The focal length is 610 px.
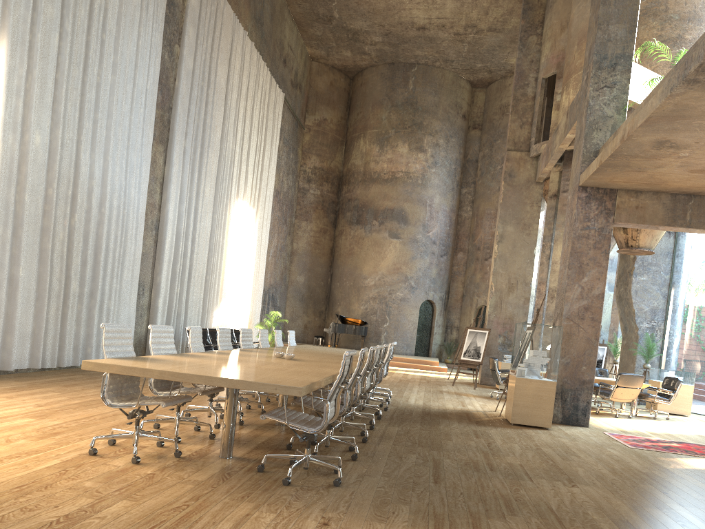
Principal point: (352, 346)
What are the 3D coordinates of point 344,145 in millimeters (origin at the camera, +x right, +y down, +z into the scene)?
(-334, -8461, 25523)

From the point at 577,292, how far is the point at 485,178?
15640mm

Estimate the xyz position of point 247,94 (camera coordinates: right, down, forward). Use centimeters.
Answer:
(-290, -694, 1670)

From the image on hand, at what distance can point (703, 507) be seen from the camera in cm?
512

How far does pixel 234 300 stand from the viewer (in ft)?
57.3

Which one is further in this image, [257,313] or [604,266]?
[257,313]

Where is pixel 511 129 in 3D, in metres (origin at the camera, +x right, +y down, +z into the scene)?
(4.38, -5.99, 16.69)

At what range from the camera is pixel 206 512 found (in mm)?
3642

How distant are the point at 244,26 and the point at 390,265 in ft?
33.1

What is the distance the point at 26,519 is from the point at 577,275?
8718 mm

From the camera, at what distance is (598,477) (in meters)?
5.91

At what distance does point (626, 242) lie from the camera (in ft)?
45.8

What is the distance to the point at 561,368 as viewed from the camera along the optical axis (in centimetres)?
982

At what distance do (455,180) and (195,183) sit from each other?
44.1 ft

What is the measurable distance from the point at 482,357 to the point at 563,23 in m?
8.98

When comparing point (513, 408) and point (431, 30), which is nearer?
point (513, 408)

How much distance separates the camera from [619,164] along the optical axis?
331 inches

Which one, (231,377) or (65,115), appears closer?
(231,377)

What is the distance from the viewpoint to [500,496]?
475 centimetres

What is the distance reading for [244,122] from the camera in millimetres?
16728

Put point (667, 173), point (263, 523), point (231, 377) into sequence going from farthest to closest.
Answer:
point (667, 173), point (231, 377), point (263, 523)

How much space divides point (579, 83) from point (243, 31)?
8598mm

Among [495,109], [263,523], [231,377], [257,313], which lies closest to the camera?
[263,523]
